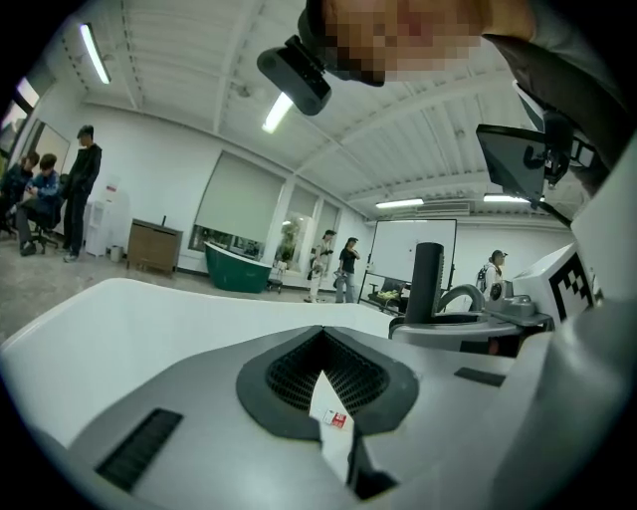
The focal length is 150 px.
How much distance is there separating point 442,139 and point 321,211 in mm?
3071

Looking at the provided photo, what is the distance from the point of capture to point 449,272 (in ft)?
4.62

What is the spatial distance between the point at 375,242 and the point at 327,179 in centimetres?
218.1

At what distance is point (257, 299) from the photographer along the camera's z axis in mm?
2250

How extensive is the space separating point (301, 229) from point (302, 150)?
1799mm

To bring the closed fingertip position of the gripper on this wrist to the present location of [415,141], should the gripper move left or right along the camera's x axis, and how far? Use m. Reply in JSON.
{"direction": "right", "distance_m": 1.420}

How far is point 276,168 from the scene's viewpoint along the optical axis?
3094mm

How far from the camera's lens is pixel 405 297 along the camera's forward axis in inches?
94.75

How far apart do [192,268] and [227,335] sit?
2798mm

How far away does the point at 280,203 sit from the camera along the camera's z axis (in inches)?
128.31

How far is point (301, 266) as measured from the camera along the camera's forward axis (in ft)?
12.45

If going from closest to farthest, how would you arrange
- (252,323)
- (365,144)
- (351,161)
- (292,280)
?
(252,323) < (365,144) < (351,161) < (292,280)

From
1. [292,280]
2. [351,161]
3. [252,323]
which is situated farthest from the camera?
[292,280]

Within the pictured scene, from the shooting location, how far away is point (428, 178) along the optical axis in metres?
2.36

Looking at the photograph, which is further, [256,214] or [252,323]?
[256,214]

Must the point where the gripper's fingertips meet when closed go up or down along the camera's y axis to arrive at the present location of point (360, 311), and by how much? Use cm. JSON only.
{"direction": "down", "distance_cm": 32.7}

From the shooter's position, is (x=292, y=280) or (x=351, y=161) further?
(x=292, y=280)

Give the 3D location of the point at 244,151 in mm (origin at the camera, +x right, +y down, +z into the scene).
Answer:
(-1597, -2159, 2620)

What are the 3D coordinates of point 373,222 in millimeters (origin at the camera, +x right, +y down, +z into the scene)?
(1779, -1034, 4747)

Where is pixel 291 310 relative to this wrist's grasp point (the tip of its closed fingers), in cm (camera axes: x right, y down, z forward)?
(-14.7, 21.9, 58.1)

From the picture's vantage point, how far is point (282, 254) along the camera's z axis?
3.48 m

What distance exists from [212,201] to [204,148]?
109.4cm

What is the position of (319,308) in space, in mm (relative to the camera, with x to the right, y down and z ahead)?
(0, 309, 821)

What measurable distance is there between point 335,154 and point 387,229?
67.42 inches

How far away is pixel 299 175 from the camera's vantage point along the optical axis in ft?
11.28

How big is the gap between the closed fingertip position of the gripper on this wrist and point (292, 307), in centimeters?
66.6
